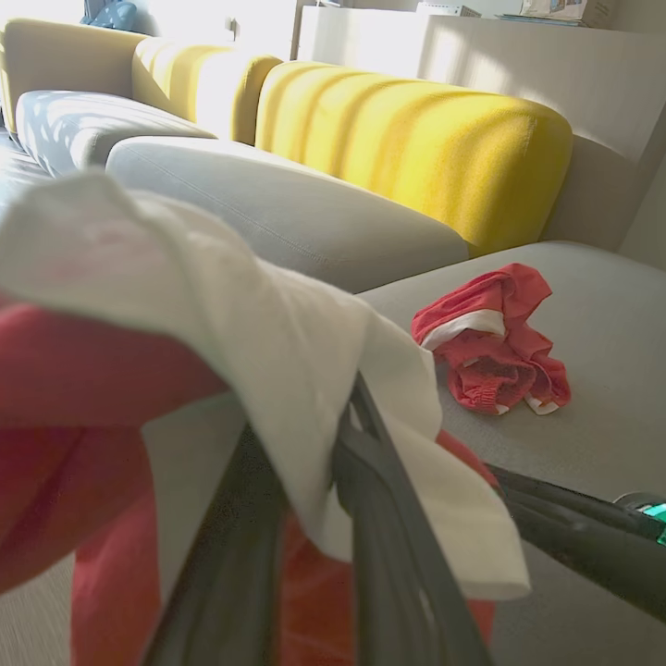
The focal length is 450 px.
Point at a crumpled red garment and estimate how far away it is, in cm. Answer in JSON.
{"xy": [492, 351], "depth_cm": 46.6}
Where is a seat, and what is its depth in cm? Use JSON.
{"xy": [626, 370], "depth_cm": 58.2}
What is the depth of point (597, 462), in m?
0.43
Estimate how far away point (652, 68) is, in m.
1.01
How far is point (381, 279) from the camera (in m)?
0.89
